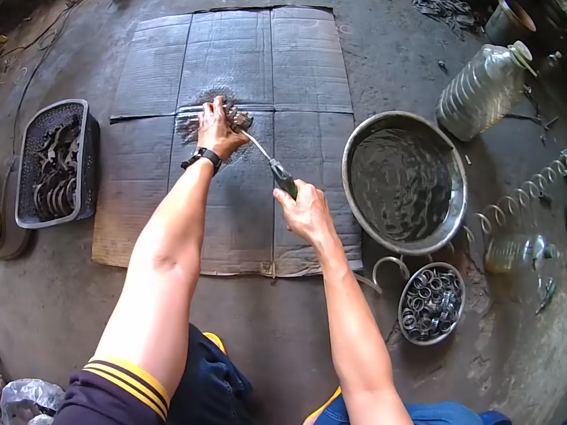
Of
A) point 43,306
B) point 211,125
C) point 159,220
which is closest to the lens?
point 159,220

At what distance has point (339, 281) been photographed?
367 millimetres

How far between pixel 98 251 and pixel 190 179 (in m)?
0.40

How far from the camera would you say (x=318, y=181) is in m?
0.62

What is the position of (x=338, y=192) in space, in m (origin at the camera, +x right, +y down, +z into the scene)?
(0.126, -0.045, 0.623)

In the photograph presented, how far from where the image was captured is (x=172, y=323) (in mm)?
209

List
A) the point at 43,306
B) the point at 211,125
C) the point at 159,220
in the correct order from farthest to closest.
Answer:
the point at 43,306 > the point at 211,125 > the point at 159,220

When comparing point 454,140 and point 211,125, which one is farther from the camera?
point 454,140

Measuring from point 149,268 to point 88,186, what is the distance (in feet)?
1.55

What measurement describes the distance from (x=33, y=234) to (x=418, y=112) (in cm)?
114.9

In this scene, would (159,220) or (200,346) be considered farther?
(159,220)

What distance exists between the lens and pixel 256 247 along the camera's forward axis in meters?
0.60

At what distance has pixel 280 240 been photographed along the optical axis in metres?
0.60

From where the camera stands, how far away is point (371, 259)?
1.972 feet

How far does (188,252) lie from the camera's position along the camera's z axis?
28.7 cm

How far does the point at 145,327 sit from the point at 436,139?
0.69 meters

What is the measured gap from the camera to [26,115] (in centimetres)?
59.8

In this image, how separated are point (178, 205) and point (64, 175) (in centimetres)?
54.7

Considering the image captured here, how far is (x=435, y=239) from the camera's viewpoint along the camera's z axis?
22.36 inches

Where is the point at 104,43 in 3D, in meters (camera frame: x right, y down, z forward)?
(-0.589, -0.582, 0.661)

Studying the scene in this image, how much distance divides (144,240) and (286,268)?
0.37 m

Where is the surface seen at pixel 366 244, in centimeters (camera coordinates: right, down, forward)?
(18.8, 7.2, 60.3)
